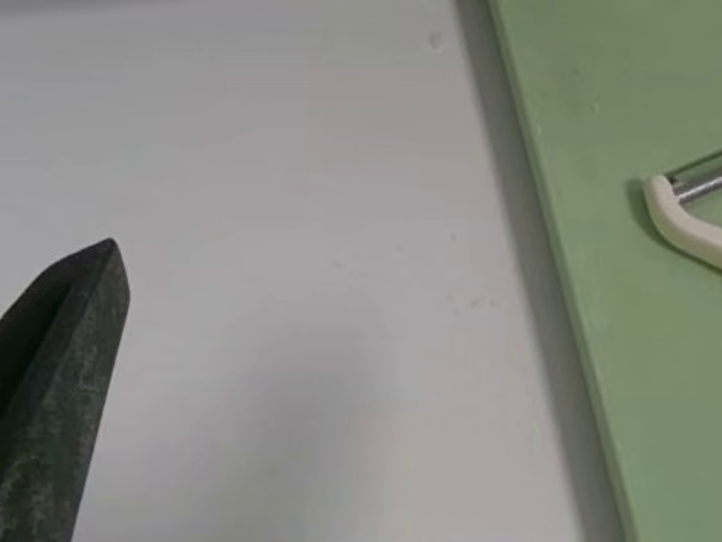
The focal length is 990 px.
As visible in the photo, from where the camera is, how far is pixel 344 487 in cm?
23.2

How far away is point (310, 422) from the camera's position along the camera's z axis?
238mm

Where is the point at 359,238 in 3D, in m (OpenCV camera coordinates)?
(0.000, -0.008, 0.260)

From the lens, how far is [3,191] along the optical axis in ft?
0.850

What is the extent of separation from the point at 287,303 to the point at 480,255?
2.05 inches

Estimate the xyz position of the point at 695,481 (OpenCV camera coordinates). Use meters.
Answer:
(0.082, 0.052, 0.236)

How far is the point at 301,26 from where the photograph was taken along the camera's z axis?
11.29 inches

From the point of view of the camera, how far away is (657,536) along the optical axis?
0.754 ft

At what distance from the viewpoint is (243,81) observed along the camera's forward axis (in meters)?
0.278

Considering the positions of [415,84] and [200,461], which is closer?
[200,461]

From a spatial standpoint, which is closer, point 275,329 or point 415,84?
point 275,329

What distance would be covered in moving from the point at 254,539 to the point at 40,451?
0.142 meters

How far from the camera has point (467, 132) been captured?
276 millimetres

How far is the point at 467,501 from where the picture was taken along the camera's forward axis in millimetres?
233

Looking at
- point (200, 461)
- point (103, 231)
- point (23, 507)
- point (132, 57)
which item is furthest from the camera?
point (132, 57)

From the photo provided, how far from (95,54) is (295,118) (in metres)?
0.058

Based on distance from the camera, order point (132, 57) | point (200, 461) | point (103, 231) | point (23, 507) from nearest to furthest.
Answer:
point (23, 507), point (200, 461), point (103, 231), point (132, 57)

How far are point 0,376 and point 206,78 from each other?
19.3 cm

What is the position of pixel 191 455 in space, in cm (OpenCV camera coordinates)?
(-4.0, 4.4, 23.4)

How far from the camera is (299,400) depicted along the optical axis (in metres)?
0.241

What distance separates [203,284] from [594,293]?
0.101m

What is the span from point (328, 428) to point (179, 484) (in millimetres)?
37

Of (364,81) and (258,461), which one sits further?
(364,81)
